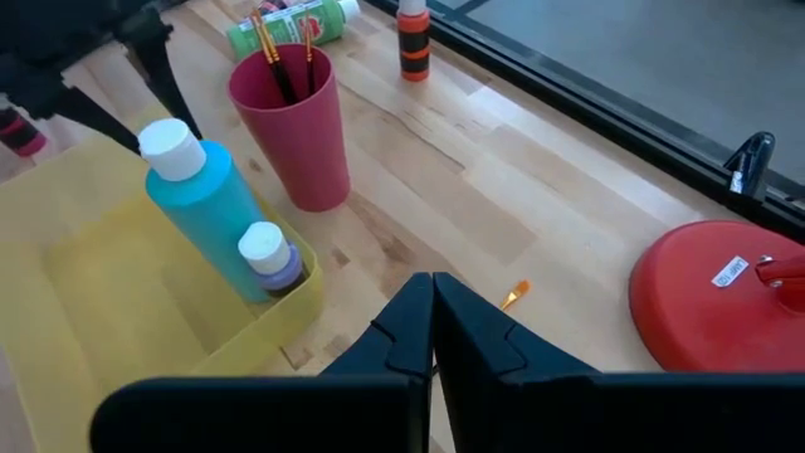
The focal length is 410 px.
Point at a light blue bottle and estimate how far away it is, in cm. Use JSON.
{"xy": [196, 188], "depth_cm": 22.0}
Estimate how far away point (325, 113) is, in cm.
29.1
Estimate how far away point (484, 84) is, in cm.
46.1
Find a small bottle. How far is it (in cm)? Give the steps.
Location: (269, 253)
Edge pixels: (253, 269), (292, 244)
Size in the image = sqrt((292 - 253)^2 + (269 - 244)^2) = 46 px
True size ≈ 2.8 cm
Distance = focal length * true size / size in the image = 410 * 2.8 / 46 = 25.0 cm
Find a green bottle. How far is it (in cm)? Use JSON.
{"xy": [244, 35], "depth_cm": 46.8}
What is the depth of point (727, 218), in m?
0.345
